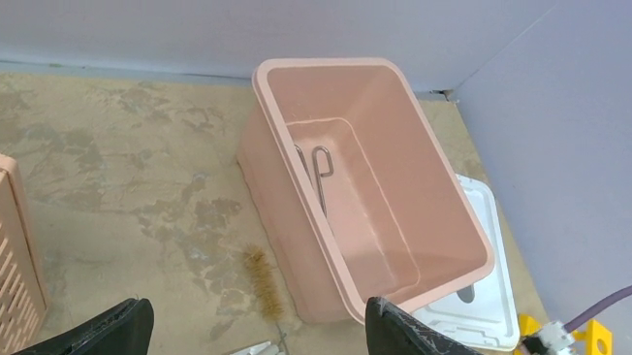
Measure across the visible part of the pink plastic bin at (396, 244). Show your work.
Physical size ~ 23.1 cm
Edge pixels: (260, 217), (440, 146)
Size in the image = sqrt((440 - 260)**2 + (217 - 146)**2) = 193 px
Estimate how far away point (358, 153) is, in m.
0.599
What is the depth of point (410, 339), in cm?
10.1
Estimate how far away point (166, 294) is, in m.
0.448
